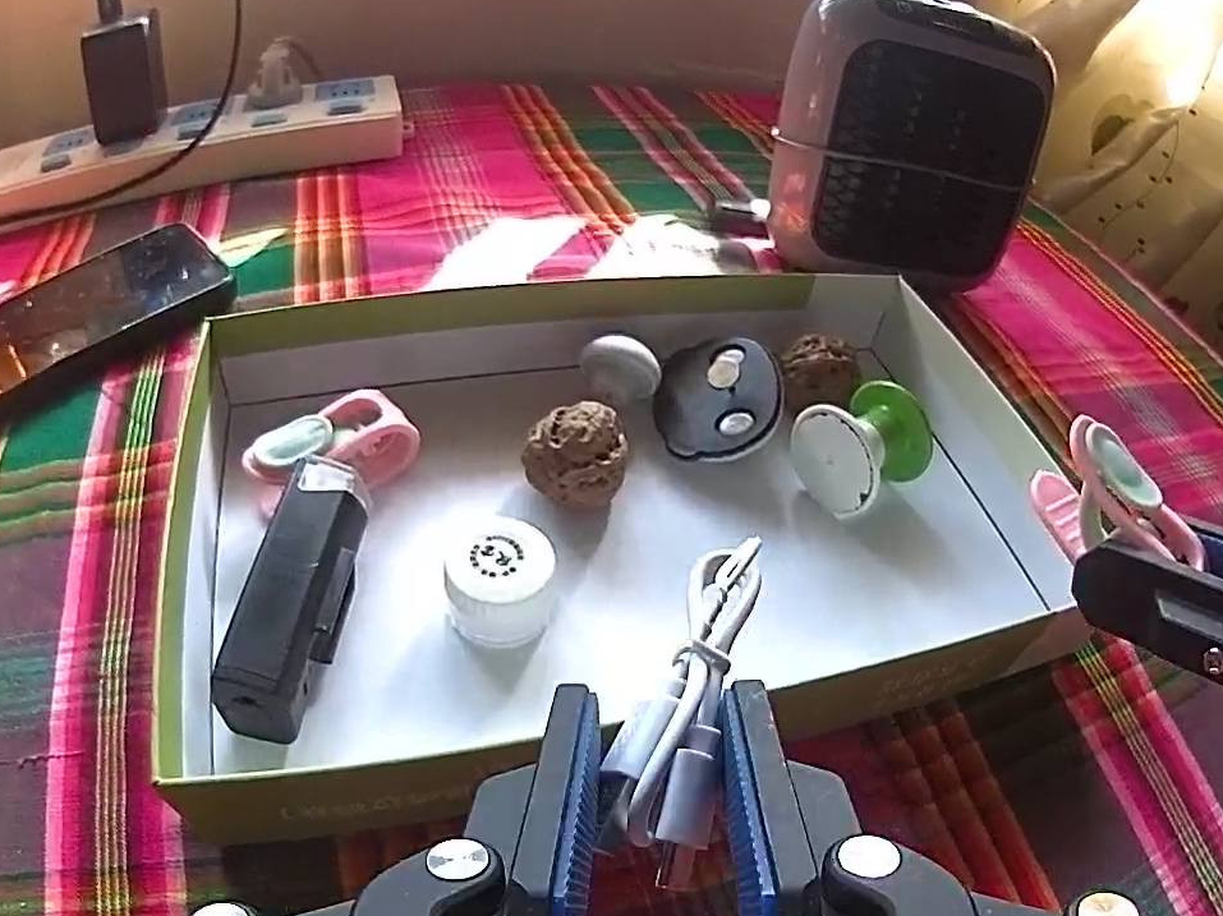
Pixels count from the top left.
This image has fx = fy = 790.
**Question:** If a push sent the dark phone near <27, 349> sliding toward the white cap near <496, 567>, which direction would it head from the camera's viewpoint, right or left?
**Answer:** right

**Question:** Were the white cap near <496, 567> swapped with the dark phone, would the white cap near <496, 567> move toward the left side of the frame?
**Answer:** yes

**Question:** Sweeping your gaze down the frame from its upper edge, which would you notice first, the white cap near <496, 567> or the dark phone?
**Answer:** the dark phone

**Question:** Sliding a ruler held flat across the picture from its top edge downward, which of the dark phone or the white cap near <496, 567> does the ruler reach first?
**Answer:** the dark phone

